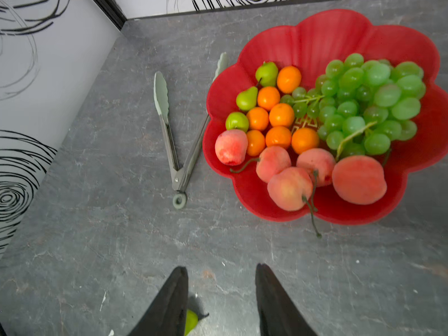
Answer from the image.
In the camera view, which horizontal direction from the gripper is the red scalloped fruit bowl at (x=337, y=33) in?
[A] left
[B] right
B
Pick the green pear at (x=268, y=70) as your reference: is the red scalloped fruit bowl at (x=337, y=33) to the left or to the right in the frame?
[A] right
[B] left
A
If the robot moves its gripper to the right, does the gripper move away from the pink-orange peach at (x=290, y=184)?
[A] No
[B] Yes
A
